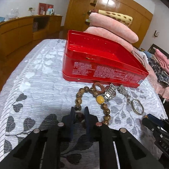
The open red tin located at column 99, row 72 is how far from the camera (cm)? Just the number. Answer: 15.8
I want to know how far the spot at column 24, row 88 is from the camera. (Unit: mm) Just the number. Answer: 119
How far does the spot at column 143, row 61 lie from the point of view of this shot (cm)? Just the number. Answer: 73.5
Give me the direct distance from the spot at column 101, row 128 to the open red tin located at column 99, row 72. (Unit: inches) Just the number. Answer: 4.4
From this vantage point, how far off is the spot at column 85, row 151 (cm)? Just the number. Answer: 8.3
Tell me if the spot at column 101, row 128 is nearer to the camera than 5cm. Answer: Nope
